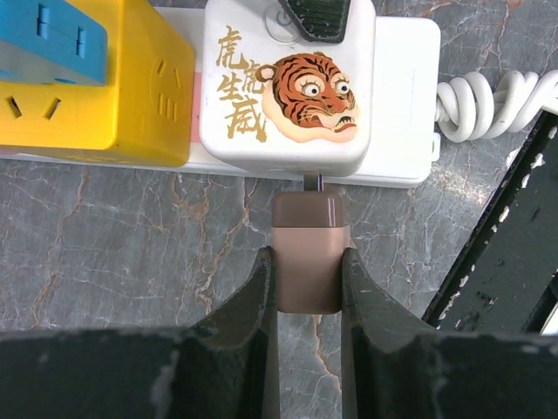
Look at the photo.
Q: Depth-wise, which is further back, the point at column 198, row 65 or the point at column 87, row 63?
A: The point at column 198, row 65.
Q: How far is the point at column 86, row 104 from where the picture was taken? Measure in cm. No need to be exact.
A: Around 13cm.
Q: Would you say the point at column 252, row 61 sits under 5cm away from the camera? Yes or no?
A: No.
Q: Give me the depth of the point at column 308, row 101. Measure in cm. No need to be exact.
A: Around 12cm.
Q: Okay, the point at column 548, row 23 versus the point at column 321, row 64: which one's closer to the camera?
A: The point at column 321, row 64.
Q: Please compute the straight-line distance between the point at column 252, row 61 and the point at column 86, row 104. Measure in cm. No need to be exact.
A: Around 6cm.
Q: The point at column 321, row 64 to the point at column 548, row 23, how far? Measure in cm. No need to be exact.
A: Around 16cm.
